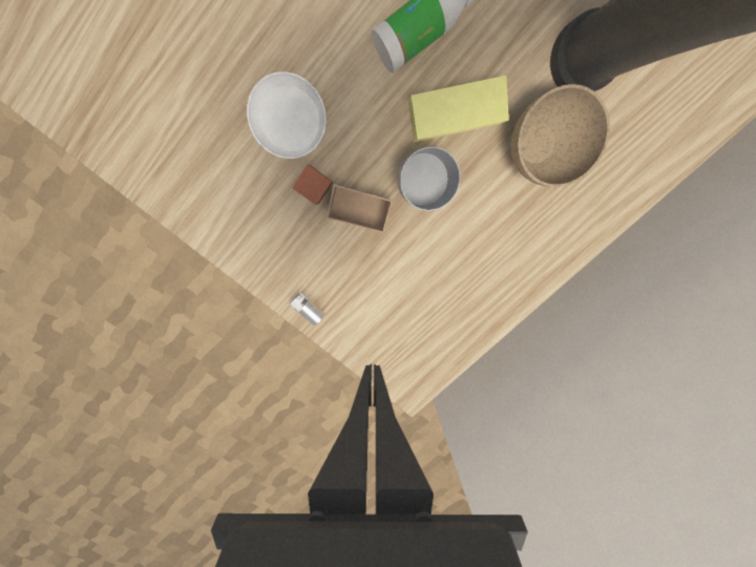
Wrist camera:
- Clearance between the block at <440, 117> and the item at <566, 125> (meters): 0.011 meters
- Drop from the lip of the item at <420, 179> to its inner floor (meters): 0.047 meters
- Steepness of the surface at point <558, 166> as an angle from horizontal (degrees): 51°
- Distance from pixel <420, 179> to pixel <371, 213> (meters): 0.084 meters
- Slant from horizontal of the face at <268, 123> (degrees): 0°
